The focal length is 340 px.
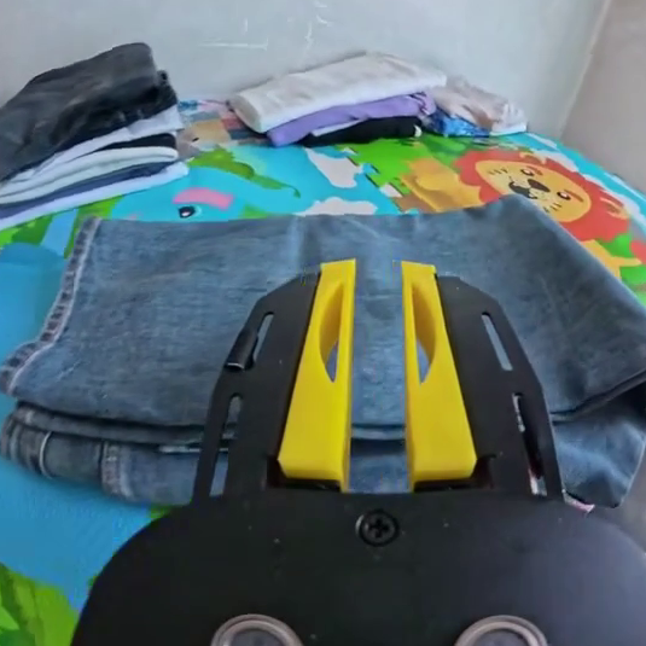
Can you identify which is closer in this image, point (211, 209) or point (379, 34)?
point (211, 209)

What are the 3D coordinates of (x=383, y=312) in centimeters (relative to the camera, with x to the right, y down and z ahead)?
(5.3, -0.9, 29.7)

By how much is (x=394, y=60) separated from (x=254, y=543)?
41.93 inches

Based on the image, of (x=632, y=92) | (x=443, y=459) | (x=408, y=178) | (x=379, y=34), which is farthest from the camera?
(x=632, y=92)

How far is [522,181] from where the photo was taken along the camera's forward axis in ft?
2.050

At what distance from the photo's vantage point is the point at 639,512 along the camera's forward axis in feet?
1.183

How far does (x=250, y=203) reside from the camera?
493 millimetres

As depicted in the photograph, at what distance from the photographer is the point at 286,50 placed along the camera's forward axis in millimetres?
784

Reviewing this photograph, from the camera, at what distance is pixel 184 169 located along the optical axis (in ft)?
1.699

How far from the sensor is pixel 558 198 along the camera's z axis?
58.3 centimetres

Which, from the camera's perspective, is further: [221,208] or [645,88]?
[645,88]

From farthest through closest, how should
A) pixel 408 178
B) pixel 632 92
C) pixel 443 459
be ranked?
pixel 632 92
pixel 408 178
pixel 443 459

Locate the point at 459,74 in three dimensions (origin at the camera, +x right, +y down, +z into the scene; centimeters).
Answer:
(50.7, -96.6, 102.0)

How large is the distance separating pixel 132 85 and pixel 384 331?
51.3 centimetres

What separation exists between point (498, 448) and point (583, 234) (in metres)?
0.636

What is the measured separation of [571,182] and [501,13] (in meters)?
0.873

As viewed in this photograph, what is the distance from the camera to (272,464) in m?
0.070

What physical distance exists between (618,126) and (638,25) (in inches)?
23.59

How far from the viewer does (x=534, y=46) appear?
3.226 feet

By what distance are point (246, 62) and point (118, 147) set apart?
60.9cm

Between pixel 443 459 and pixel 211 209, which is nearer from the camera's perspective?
pixel 443 459

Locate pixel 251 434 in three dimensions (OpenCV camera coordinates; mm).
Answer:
(-16, 25, 75)

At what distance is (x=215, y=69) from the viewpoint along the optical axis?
0.761 meters
